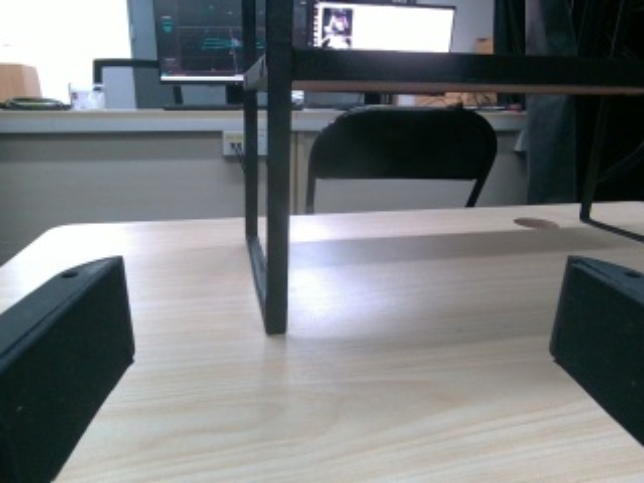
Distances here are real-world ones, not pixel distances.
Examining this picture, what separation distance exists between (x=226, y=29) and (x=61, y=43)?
2.231 meters

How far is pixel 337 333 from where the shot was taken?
0.870 feet

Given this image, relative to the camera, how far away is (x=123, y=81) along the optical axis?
6.861 feet

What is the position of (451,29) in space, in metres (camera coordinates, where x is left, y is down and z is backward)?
(-0.532, -0.877, -1.833)

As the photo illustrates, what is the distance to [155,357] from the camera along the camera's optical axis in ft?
0.757

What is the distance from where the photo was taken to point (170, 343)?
0.248 meters

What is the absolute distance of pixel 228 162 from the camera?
150.1 cm

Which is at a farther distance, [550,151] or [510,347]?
[550,151]

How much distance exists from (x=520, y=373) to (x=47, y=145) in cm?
149.1

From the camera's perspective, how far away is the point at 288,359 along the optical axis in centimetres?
23.6

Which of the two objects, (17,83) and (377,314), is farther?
(17,83)

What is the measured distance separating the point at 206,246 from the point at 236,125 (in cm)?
112.3

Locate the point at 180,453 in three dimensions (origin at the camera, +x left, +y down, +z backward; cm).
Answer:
(5.5, 8.2, -16.6)

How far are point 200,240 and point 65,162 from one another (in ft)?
3.789

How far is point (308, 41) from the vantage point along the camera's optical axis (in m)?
1.795

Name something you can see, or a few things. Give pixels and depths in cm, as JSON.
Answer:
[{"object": "black chair", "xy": [399, 151], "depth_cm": 97.8}]

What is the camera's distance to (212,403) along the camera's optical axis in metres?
0.196

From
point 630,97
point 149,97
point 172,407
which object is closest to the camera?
point 172,407
